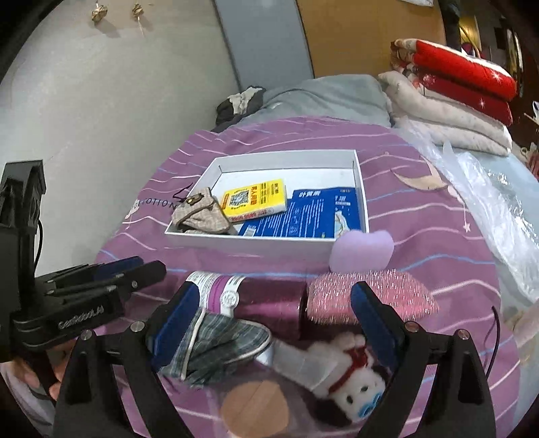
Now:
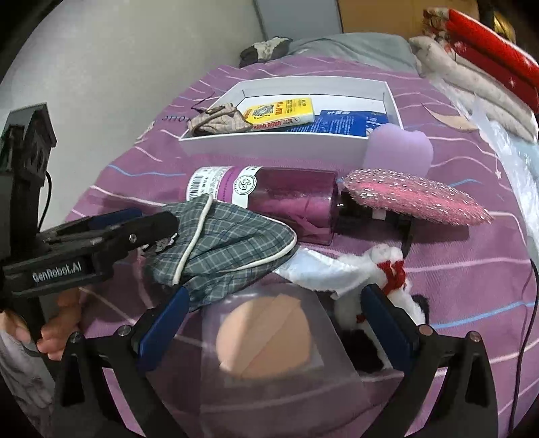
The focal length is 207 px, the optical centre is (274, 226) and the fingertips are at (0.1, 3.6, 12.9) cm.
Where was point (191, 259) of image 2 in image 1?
[191, 360]
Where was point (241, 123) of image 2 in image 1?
[220, 223]
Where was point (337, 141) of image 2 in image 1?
[306, 245]
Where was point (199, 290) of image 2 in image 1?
[201, 378]
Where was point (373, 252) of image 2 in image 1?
[339, 342]
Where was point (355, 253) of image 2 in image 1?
[323, 340]
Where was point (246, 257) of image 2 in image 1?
[232, 354]
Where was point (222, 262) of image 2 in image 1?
[215, 360]
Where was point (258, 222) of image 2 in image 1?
[239, 327]
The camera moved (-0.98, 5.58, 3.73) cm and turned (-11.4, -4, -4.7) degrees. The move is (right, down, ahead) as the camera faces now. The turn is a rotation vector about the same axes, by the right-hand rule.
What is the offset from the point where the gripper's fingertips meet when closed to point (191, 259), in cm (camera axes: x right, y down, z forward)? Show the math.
Match in image 1: (191, 360)
Lens distortion: too large to triangulate
Estimated depth ≈ 11.1 cm
Right of the camera ≈ -4.8 cm
Down from the camera ≈ 1.9 cm
From the fingertips = (right, down, depth) - fingertips = (-4.8, 1.9, 11.1) - (0.1, 3.6, 12.9) = (-4.9, -1.7, -1.8) cm
Between the fingers? no
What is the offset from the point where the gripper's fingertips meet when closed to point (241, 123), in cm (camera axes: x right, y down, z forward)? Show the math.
Match in image 1: (220, 223)
Lens distortion: too large to triangulate
Estimated depth ≈ 20.2 cm
Right of the camera ≈ -3.6 cm
Down from the camera ≈ -11.1 cm
From the fingertips = (right, down, depth) - fingertips = (-3.6, -11.1, 20.2) - (0.1, 3.6, 12.9) = (-3.7, -14.7, 7.3) cm
Between the fingers? no
